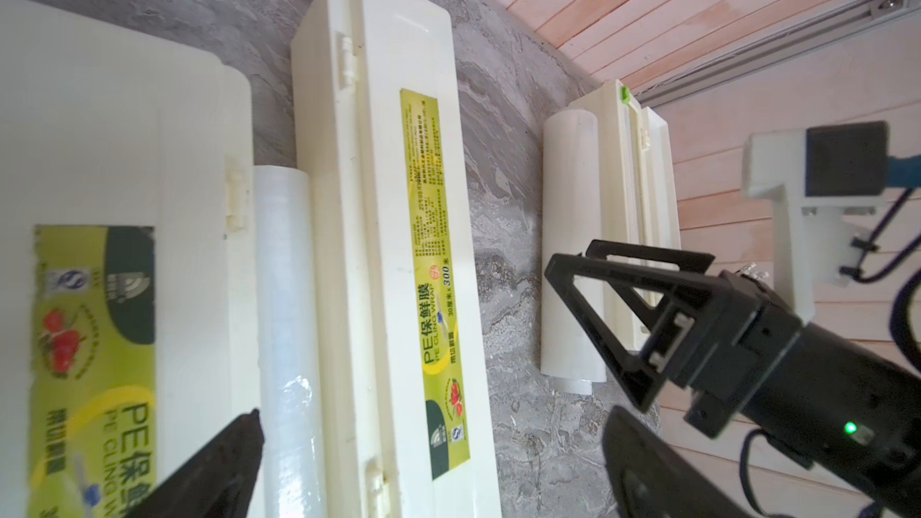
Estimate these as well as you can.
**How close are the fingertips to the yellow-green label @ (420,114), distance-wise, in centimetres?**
About 16.6 centimetres.

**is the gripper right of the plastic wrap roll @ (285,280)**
Yes.

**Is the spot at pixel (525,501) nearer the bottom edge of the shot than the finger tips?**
Yes.

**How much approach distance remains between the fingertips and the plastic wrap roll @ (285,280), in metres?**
About 0.100 metres.

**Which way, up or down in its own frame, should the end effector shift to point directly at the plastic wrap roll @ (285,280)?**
Down.

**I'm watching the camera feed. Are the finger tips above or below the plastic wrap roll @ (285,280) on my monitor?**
Below.

